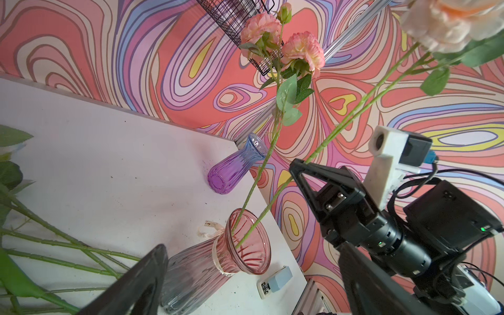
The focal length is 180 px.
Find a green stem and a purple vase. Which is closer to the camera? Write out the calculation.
Green stem: at (79, 247), depth ≈ 29.0 cm
Purple vase: at (226, 173), depth ≈ 59.9 cm
Comparison: 29.0 < 59.9
Answer: green stem
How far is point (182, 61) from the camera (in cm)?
55.6
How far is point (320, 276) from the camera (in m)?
0.758
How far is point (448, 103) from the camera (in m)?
0.601
